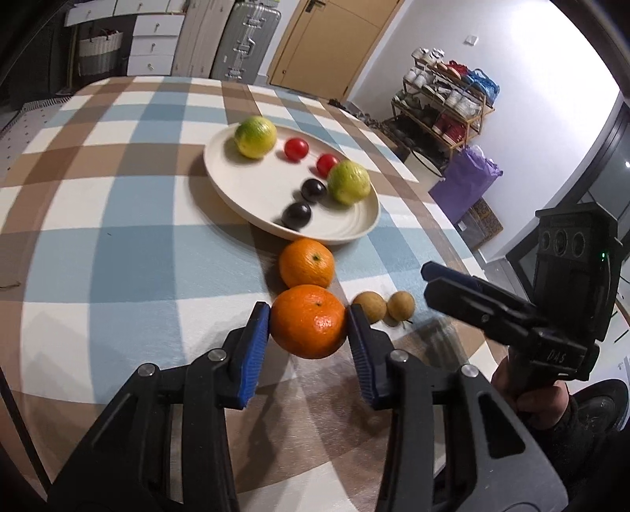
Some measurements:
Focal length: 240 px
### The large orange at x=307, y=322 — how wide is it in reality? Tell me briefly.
Approximately 3.7 cm.

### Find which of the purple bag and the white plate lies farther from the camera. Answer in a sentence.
It would be the purple bag.

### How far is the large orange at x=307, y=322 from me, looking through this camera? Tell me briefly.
Around 10.9 cm.

